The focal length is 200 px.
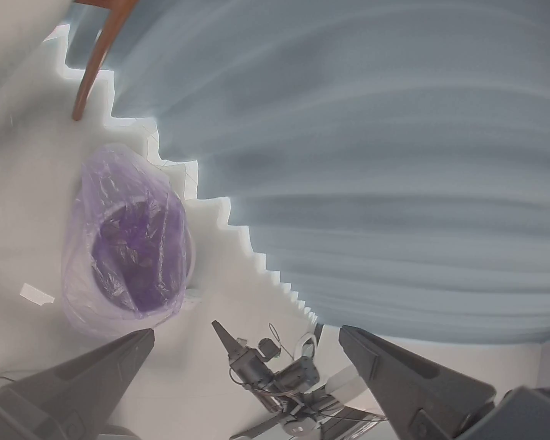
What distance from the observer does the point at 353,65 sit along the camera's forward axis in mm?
257

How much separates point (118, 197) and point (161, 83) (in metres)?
0.275

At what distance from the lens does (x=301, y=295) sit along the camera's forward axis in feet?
4.740

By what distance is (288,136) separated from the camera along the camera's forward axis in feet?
1.553

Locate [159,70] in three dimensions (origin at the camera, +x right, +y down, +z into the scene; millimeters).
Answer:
(-208, -295, 290)

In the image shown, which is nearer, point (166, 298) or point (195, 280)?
point (166, 298)

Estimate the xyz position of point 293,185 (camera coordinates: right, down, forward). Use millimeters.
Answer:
(46, -84, 489)

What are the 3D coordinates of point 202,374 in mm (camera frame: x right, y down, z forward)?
(-291, 670, 679)

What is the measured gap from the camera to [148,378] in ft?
1.508

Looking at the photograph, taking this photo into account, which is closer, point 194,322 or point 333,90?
point 333,90

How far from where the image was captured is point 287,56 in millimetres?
304

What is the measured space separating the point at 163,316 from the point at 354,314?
4.852ft

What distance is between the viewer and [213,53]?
29.5cm

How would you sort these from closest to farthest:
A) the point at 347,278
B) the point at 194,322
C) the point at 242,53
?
the point at 242,53 < the point at 194,322 < the point at 347,278

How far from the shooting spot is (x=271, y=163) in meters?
0.523

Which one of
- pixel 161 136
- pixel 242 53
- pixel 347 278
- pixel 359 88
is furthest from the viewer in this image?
pixel 347 278

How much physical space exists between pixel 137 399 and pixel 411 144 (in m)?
1.039

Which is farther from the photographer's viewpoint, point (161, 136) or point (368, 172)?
point (161, 136)

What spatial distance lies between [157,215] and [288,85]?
0.328m

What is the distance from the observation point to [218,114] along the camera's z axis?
1.294ft

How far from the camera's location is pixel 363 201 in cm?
57.0

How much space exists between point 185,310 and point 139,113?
0.671 metres

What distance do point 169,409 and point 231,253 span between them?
2.368ft
